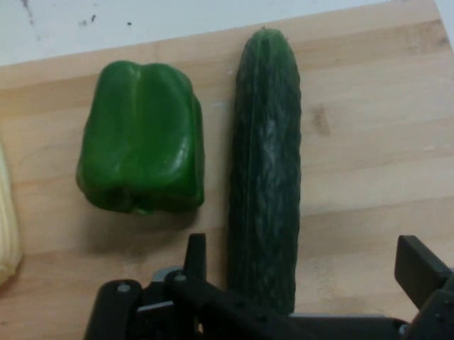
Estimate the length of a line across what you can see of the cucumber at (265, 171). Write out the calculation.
Real size ~ 4.0 cm
Endpoints: (230, 170), (300, 172)
Size in pixels = sqrt((300 - 230)**2 + (172 - 170)**2) = 70 px
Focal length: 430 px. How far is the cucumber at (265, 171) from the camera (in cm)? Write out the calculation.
Depth = focal length * real size / size in pixels = 430 * 4.0 / 70 = 24.6 cm
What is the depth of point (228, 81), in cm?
28.0
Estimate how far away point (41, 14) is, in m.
0.324
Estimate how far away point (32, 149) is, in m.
0.279
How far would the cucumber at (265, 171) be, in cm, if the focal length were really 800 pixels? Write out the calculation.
Depth = focal length * real size / size in pixels = 800 * 4.0 / 70 = 45.7 cm
